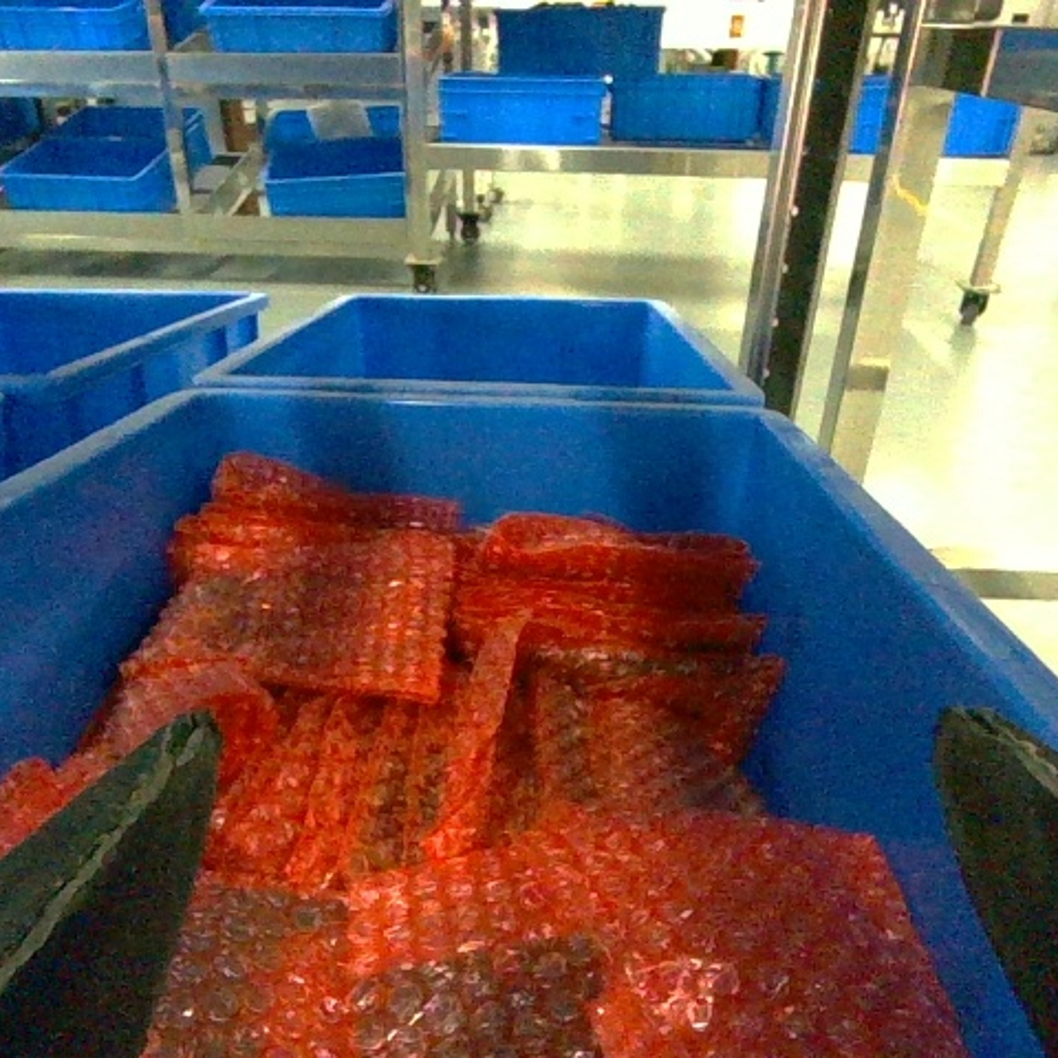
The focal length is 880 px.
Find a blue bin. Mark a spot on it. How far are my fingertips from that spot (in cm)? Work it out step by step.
Where the fingertips would meet: at (570, 747), depth ≈ 10.1 cm
Blue bin: at (404, 362), depth ≈ 96.4 cm
Forward = object depth - fingertip depth = 96.4 - 10.1 = 86.3 cm
Right of the fingertips ≈ -10.5 cm
Down from the fingertips ≈ -22.6 cm
Total distance = sqrt(forward^2 + right^2 + down^2) = sqrt(86.3^2 + (-10.5)^2 + (-22.6)^2) = 89.8 cm
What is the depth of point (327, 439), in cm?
51.2
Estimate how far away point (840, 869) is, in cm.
26.2
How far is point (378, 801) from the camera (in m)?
0.31
